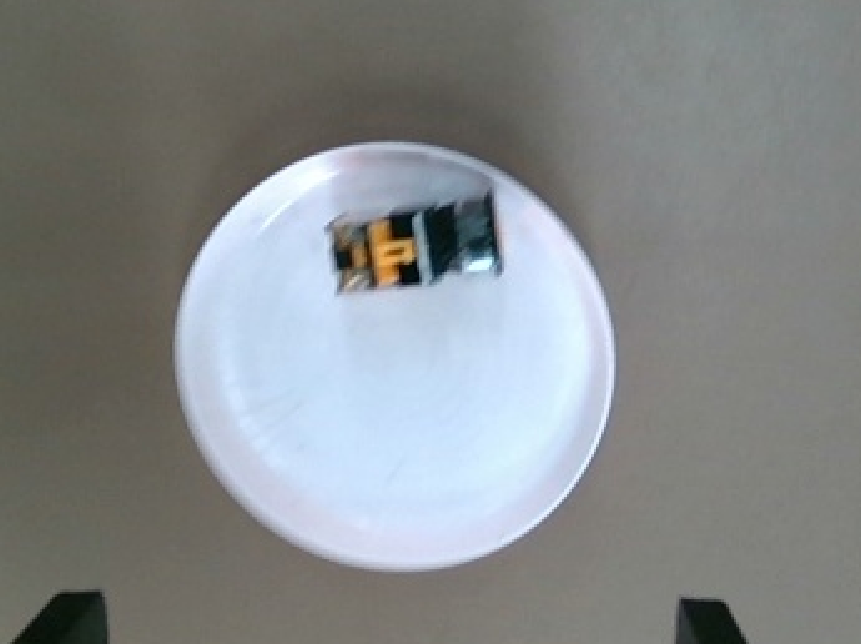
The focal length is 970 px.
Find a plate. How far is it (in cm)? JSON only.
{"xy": [400, 428], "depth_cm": 41.6}
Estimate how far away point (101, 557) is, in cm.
44.8
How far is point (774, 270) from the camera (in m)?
0.39
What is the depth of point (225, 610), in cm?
44.8
